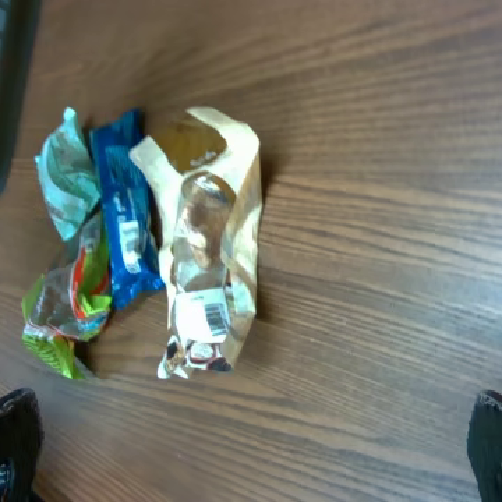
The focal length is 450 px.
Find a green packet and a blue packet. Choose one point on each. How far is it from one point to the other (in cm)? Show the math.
Green packet: pixel (66, 304), depth ≈ 41.5 cm
Blue packet: pixel (115, 137), depth ≈ 43.3 cm
Gap across the image ≈ 16.3 cm
Depth gap = 43.3 − 41.5 = 1.8 cm
Total distance = √(gap across the image² + depth gap²) = √(16.3² + 1.8²) = 16.4 cm
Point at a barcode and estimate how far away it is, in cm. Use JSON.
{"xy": [211, 308], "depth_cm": 31.9}
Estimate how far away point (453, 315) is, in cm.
27.5
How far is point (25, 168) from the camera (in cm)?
58.3
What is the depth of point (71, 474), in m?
0.459
